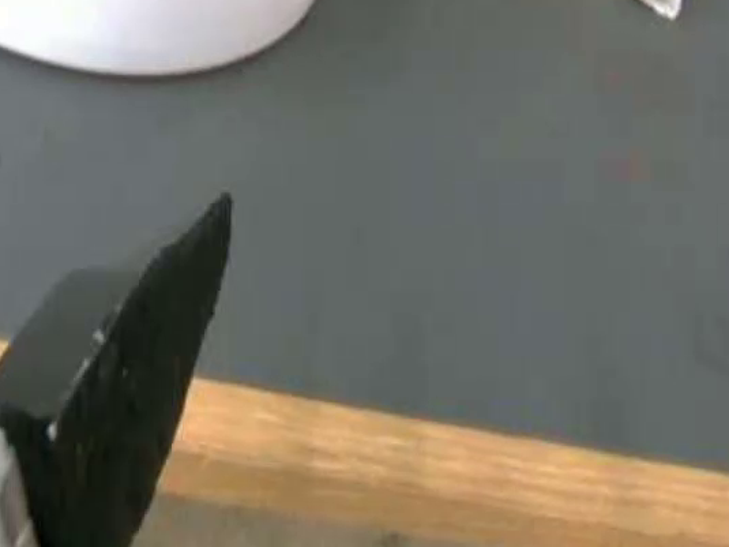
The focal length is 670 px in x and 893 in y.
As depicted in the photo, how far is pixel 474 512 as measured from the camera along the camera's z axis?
0.668 ft

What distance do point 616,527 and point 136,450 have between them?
0.534ft

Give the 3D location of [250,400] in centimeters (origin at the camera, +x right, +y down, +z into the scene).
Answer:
(-3.3, 2.8, 20.0)

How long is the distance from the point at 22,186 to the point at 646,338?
8.85 inches

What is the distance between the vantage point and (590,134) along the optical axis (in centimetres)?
31.4

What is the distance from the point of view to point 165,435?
0.108m

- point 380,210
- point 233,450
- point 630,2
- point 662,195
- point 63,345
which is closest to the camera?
point 63,345

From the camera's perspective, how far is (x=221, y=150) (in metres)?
0.248

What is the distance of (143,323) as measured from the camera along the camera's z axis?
3.94 inches

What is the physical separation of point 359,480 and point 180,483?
5.0 centimetres

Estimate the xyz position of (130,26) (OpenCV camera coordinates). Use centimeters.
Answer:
(-7.9, -6.3, 23.1)

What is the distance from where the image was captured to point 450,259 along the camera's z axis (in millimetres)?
248

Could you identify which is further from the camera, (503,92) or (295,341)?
(503,92)

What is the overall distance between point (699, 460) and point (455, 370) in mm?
93

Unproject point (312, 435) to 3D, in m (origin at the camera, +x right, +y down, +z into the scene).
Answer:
(-0.014, 0.036, 0.199)

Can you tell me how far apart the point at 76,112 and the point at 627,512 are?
21.3cm

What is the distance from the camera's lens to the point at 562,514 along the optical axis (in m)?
0.206

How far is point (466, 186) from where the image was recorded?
0.892ft

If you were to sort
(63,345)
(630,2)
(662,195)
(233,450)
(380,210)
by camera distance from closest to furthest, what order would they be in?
(63,345) < (233,450) < (380,210) < (662,195) < (630,2)

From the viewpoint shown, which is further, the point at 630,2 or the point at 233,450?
the point at 630,2

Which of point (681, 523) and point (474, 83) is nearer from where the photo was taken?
point (681, 523)

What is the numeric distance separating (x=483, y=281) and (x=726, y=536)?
107 millimetres

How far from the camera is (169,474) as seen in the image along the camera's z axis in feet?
0.632
